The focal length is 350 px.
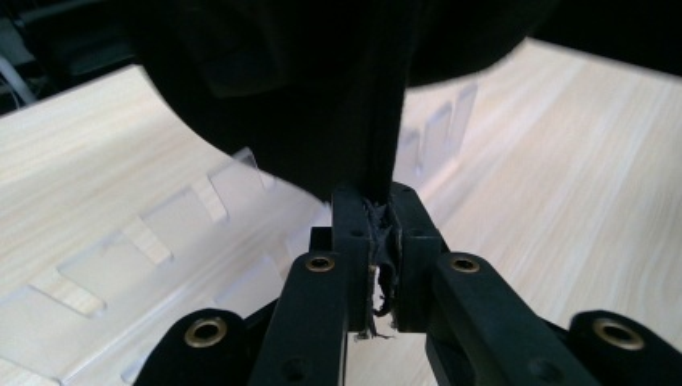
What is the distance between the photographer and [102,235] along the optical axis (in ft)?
0.82

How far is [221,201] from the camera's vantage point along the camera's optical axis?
0.21m

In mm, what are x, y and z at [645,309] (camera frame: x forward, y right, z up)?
(208, 183, -70)

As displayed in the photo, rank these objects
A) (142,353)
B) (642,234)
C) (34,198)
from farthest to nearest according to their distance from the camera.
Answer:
(34,198) → (642,234) → (142,353)

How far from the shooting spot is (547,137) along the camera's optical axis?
0.32m

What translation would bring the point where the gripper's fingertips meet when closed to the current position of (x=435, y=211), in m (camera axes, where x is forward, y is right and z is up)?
(0.149, 0.061, -0.006)

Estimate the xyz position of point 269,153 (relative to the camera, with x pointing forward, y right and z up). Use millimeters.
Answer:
(194, -40, 22)

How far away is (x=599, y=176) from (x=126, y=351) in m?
0.36

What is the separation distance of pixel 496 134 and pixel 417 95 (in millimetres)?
90

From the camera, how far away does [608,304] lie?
21.0 centimetres

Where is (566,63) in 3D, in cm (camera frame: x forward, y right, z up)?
(41.8, 27.3, 15.7)

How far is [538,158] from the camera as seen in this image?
0.988 feet

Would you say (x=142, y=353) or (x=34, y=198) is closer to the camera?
(x=142, y=353)

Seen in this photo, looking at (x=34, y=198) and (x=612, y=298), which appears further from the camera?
(x=34, y=198)

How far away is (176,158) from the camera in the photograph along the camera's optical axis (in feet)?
1.01

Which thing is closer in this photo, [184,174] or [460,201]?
[460,201]

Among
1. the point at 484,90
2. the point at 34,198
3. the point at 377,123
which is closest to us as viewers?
the point at 377,123

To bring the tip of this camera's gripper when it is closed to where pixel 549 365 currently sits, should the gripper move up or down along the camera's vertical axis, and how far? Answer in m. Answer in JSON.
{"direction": "down", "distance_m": 0.017}

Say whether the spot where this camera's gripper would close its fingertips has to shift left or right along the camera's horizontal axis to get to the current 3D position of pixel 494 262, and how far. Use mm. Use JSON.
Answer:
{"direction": "right", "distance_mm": 92}

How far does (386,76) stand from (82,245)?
0.26 m

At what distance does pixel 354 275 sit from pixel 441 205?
0.20 metres

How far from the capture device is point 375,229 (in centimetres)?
9.4

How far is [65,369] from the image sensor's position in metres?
0.18

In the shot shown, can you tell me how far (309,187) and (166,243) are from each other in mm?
86

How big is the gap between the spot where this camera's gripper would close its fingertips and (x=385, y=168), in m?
0.02

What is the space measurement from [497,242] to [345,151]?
0.16 meters

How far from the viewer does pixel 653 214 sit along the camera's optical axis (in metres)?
0.26
